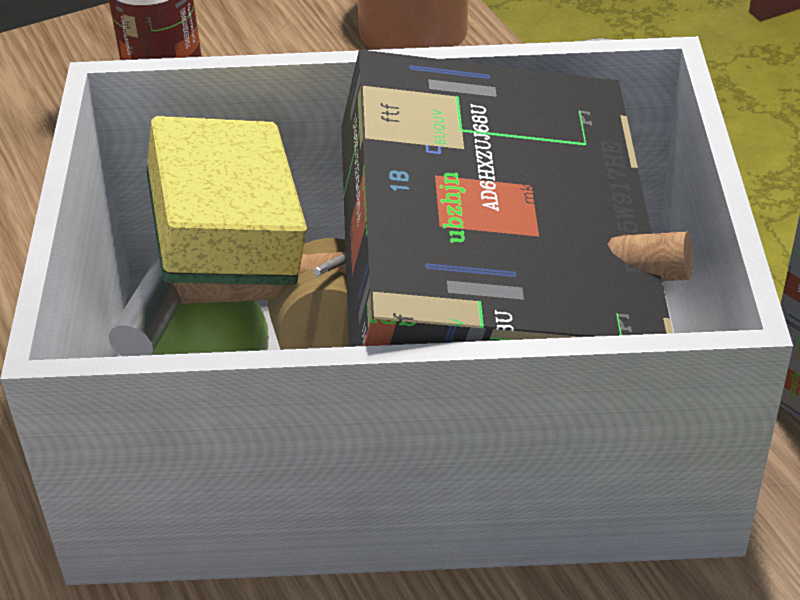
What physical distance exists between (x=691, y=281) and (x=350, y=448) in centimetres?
25.7

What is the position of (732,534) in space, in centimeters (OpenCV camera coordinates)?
(18.3, 12.9, 81.3)

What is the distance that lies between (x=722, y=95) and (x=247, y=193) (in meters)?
1.854

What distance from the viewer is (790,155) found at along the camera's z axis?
2411mm

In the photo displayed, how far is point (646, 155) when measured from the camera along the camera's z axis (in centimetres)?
94.4

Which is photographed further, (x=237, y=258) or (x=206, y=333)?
(x=206, y=333)

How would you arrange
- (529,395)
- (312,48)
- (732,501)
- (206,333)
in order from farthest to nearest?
(312,48)
(206,333)
(732,501)
(529,395)

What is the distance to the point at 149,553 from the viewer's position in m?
0.809

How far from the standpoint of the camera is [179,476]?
763mm

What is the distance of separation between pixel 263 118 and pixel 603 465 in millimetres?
311

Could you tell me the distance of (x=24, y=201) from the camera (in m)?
1.066

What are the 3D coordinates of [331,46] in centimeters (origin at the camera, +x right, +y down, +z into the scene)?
(-5.5, -20.5, 119.5)

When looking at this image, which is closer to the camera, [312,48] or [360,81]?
[360,81]

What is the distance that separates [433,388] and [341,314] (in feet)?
0.310

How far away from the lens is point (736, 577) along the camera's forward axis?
818 mm

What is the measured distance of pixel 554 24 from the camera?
269.8 centimetres

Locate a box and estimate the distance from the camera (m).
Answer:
(489,206), 0.770 m

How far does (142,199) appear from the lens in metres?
0.956
